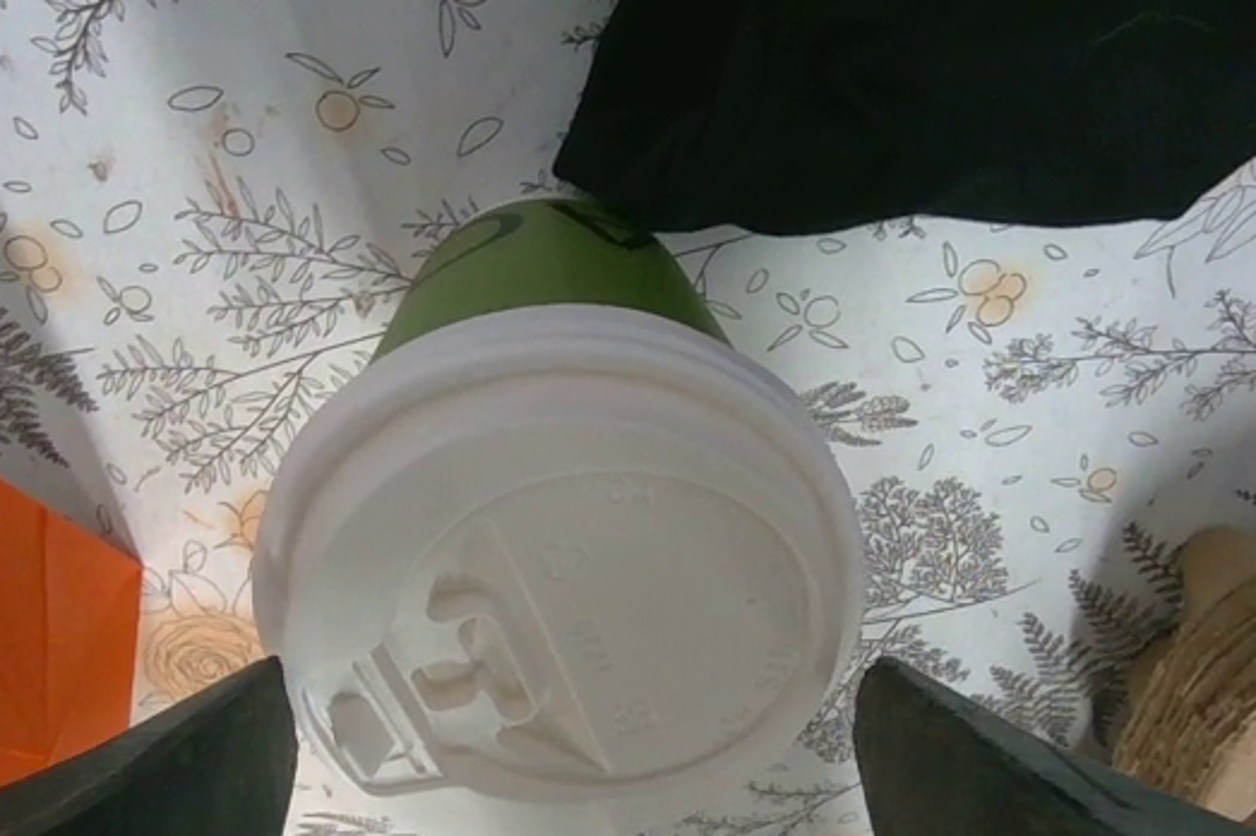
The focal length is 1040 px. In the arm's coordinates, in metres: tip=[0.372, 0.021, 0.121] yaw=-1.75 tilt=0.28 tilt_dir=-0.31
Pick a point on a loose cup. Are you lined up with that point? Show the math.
Loose cup: pixel (563, 563)
Going straight down, the gripper lands at: (573, 677)
Offset right in the image ~ -0.002 m
Offset up in the image ~ 0.021 m
Image right, in the arm's axes = (cos(yaw), sin(yaw)) = (cos(-1.75), sin(-1.75)) = (-0.178, -0.984)
Image up, in the arm's axes = (-sin(yaw), cos(yaw)) = (0.984, -0.178)
Move = offset right * image right + offset up * image up = -0.002 * (-0.178, -0.984) + 0.021 * (0.984, -0.178) = (0.021, -0.002) m
Goal = tip + move = (0.372, 0.021) + (0.021, -0.002) = (0.393, 0.019) m
Distance to move = sqrt(0.021**2 + (-0.002)**2) = 0.021 m
Lined up (within 0.02 m)? 0.021 >= 0.02, so no
